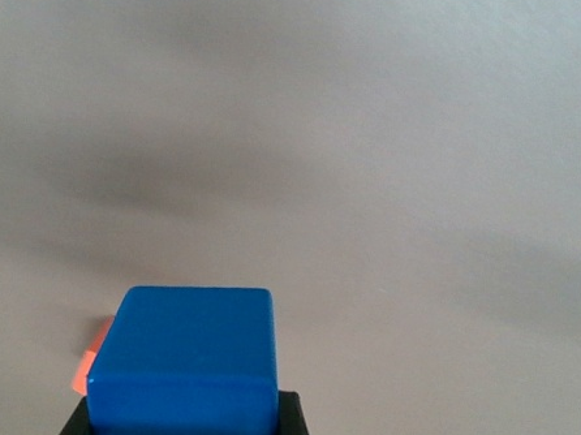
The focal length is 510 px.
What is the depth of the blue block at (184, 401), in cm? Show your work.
Real size ≈ 4.9 cm
Edge pixels: (87, 400), (276, 403)
Apparent size = √((276 − 87)² + (403 − 400)²) = 189 px
Distance from the camera = focal length × real size / apparent size = 510 × 4.9 / 189 = 13.2 cm
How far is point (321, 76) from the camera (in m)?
0.32
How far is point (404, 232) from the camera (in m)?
0.35
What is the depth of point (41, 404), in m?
0.51
